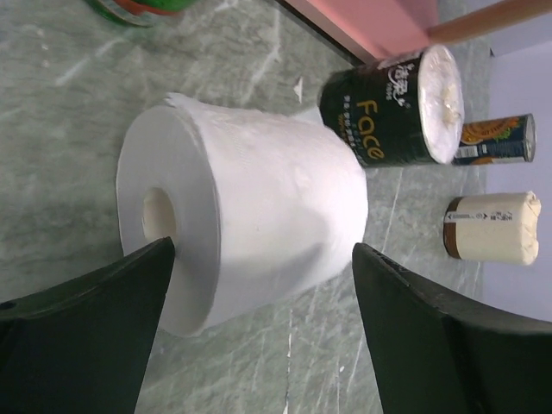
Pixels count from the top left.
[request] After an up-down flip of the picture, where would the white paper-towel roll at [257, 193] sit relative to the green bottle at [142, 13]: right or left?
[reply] right
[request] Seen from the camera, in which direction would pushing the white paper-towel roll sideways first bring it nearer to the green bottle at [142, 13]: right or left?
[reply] left
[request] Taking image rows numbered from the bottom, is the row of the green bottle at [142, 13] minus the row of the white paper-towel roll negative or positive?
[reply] positive
